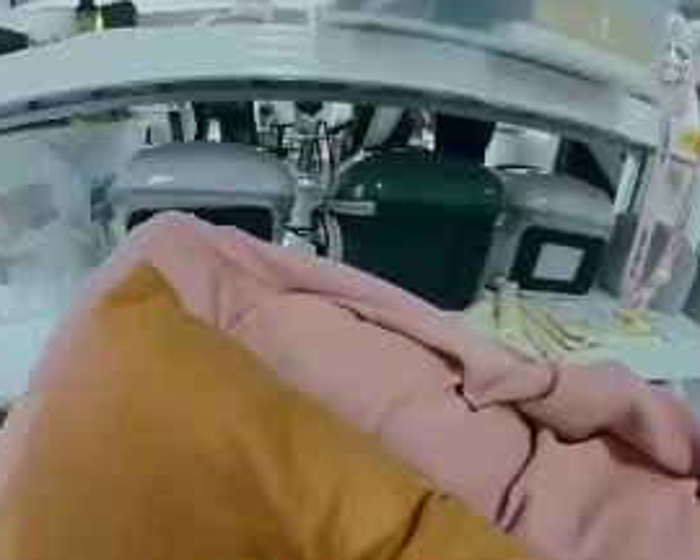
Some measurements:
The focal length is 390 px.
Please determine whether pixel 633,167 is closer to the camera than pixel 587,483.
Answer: no
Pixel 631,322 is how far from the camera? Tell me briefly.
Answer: 0.749 metres from the camera.
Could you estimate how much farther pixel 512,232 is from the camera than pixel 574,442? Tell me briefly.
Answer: By about 0.635 metres.
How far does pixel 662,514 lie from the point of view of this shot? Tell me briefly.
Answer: Approximately 0.105 metres.
